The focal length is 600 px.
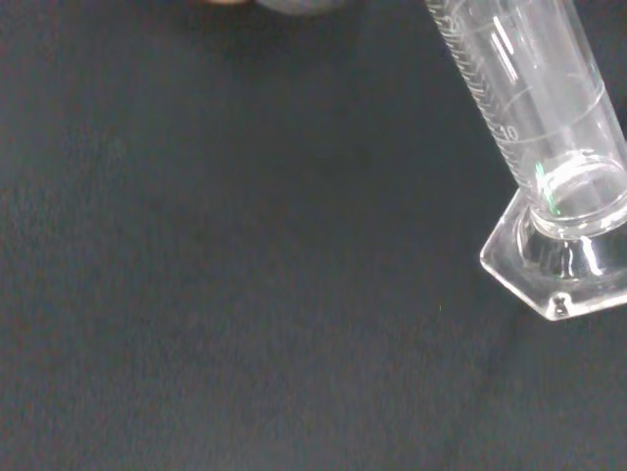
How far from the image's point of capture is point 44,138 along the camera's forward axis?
320 millimetres

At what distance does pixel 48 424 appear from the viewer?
1.081ft

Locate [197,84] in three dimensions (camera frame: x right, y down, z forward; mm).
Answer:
(-61, -78, 309)

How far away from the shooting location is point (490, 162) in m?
0.296

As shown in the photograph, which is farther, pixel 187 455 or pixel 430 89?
pixel 187 455

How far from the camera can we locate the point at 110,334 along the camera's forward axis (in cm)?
32.3

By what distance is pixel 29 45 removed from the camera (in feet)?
1.041

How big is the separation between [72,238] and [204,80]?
0.360 ft

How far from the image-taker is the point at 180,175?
0.314 meters

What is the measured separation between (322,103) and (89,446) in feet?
0.730

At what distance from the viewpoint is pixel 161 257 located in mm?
318

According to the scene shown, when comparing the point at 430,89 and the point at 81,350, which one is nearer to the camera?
the point at 430,89

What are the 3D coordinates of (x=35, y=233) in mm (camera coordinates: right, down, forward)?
(-151, -2, 325)

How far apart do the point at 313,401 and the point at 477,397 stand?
0.274 ft

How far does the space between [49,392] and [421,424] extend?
20.0 centimetres

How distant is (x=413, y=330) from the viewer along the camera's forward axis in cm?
30.6

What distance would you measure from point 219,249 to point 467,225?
0.128m

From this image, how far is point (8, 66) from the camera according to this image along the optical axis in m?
0.319

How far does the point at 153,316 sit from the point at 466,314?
16.4 cm

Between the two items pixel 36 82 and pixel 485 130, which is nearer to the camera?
pixel 485 130

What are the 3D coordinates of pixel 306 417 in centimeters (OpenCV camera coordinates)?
(-0.5, 9.5, 31.4)
